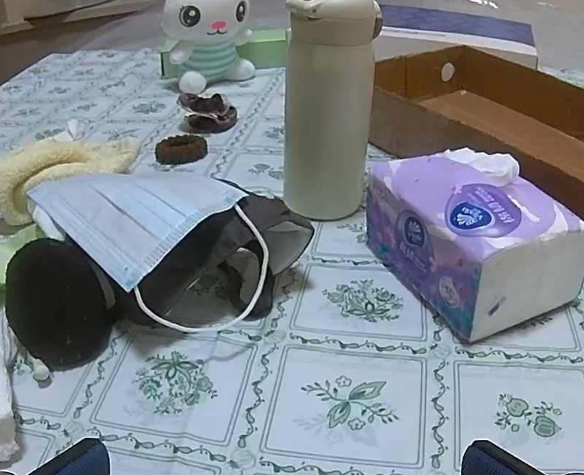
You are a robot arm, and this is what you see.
distance from the spot at (x=159, y=42) to the bottle at pixel (x=327, y=102)? Between the spot at (x=159, y=42) and the bottle at pixel (x=327, y=102), the distance is 67.4 centimetres.
distance from the counter at pixel (x=360, y=393) to the box at pixel (x=564, y=132)? Between the counter at pixel (x=360, y=393) and the box at pixel (x=564, y=132), the distance is 44.0 centimetres.
distance from the plush rabbit at pixel (x=207, y=26) to the tissue pack at pixel (x=476, y=241)? Between the plush rabbit at pixel (x=207, y=26) and the tissue pack at pixel (x=476, y=241), the distance is 51.2 centimetres.
distance from the spot at (x=2, y=57) to the face mask at pixel (x=134, y=219)? Between the spot at (x=2, y=57) and the face mask at pixel (x=134, y=219), the distance is 179.6 centimetres.
distance from the spot at (x=121, y=272) to the spot at (x=390, y=134)? Between the spot at (x=121, y=272) and the spot at (x=390, y=134), the distance is 31.0 centimetres.
distance from the spot at (x=42, y=167) to the spot at (x=425, y=281)? Between the spot at (x=42, y=167) and the spot at (x=425, y=281), the distance is 33.7 centimetres.
